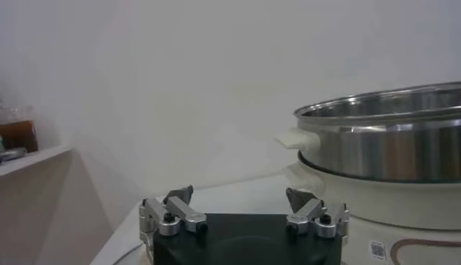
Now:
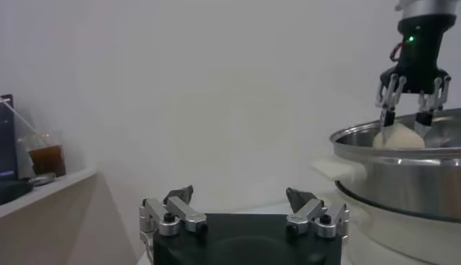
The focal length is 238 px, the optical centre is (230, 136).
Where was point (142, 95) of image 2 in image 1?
[117, 70]
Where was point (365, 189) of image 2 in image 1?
[319, 157]
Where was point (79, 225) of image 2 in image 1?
[55, 202]
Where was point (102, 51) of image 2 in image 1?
[73, 22]
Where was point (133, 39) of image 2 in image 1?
[106, 11]
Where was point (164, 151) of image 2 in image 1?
[141, 128]
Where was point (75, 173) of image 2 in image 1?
[48, 149]
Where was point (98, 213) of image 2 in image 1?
[74, 190]
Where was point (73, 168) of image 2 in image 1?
[45, 144]
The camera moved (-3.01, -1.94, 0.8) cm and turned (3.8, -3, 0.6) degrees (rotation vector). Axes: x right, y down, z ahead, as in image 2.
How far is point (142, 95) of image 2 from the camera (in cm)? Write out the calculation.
In image 1: (117, 70)
Lens distortion: small
Corrected for the turn = (117, 70) rotated by (-3.8, 3, -0.6) degrees = (133, 89)
Shift in x = 133 - 142 = -9 px, too small to triangulate
Estimated depth: about 66.7 cm
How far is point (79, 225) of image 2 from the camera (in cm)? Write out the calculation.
In image 1: (55, 202)
Lens distortion: small
Corrected for the turn = (55, 202) rotated by (-3.8, 3, -0.6) degrees = (71, 218)
Shift in x = 71 - 79 = -8 px, too small to triangulate
Estimated depth: about 72.6 cm
